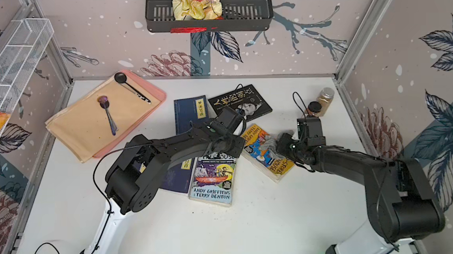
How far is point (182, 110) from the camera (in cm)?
110.7
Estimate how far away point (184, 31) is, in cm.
90.7
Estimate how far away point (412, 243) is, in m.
0.825
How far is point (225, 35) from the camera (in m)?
1.153
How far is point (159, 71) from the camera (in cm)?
126.3
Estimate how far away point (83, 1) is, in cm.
102.9
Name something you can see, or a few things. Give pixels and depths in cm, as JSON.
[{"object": "iridescent purple spoon", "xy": [103, 100], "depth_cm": 114.6}, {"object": "black spoon", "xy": [120, 78], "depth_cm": 122.0}, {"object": "tan paper sheet", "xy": [83, 127], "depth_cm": 106.8}, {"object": "tan spice jar", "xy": [325, 97], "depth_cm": 103.2}]
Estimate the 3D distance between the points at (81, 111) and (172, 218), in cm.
54.5
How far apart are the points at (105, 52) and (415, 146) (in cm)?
113.8
